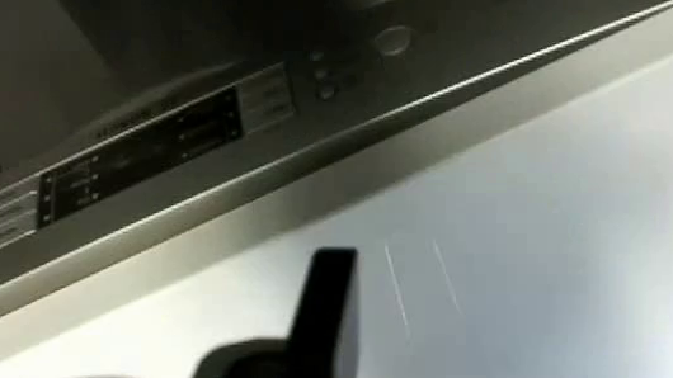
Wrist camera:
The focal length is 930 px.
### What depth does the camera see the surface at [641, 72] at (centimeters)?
37.5 centimeters

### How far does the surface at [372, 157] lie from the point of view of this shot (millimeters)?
415 millimeters

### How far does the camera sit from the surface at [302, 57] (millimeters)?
512 millimeters

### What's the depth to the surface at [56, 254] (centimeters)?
47.3 centimeters

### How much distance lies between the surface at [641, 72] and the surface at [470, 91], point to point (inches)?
3.4 inches

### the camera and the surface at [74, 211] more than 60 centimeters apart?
no

